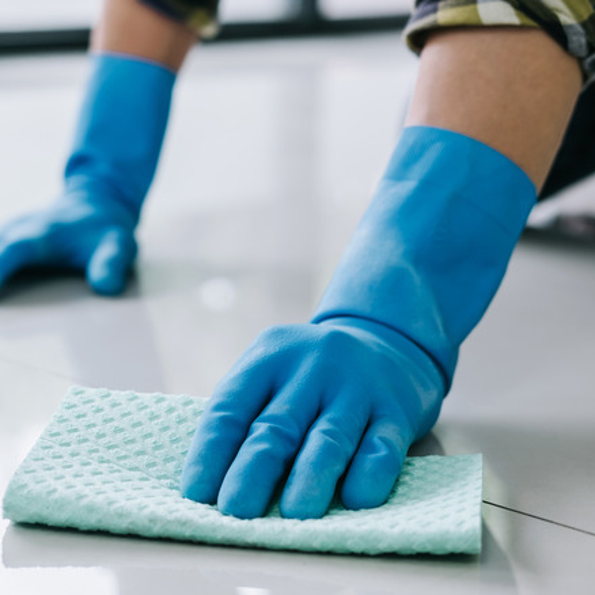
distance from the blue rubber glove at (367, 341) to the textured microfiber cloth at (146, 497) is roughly 17.9 cm
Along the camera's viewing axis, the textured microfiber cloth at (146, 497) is 103.8 cm out.
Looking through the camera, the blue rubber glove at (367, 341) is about 111.0 cm away.
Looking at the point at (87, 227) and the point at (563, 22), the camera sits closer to the point at (563, 22).
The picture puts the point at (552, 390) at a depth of 126.8 cm.
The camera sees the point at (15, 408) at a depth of 122.6 cm.
